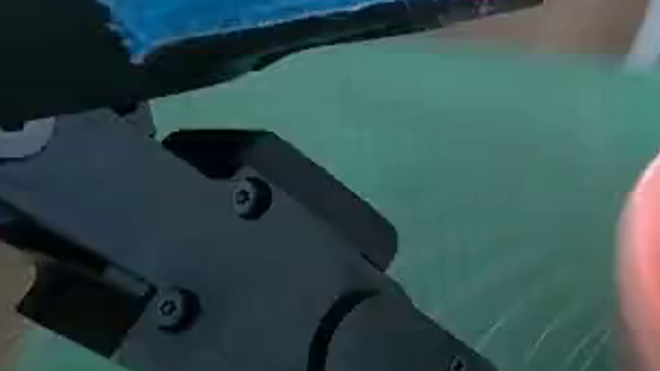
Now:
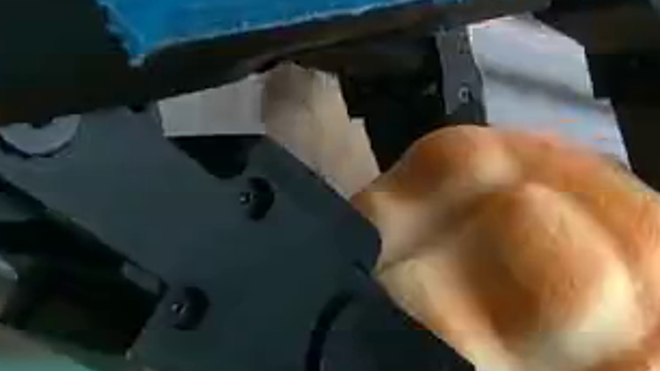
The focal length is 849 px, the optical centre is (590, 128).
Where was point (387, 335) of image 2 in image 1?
on the gripper
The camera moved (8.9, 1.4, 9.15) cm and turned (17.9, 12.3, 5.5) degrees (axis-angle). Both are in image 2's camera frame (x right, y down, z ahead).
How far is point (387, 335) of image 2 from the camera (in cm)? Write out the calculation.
Match in image 1: it moves with the camera, so can't triangulate
Depth ≈ 10.3 cm
